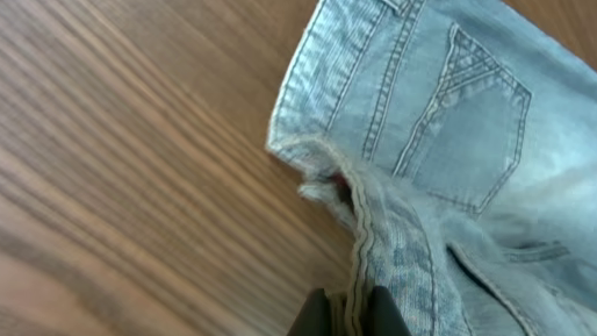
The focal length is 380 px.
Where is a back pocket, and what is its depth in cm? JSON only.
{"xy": [459, 159], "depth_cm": 30.7}
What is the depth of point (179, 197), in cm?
22.3
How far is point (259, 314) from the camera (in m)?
0.26
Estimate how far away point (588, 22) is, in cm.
34.7
